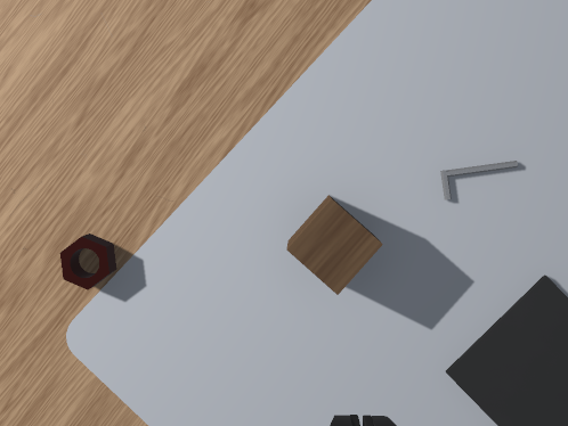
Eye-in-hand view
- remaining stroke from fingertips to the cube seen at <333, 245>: 25.9 centimetres
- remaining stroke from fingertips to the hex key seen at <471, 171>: 29.8 centimetres
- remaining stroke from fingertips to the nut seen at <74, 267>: 29.5 centimetres
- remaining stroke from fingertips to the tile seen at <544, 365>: 29.8 centimetres
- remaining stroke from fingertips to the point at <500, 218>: 30.2 centimetres
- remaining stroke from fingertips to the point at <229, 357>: 30.3 centimetres
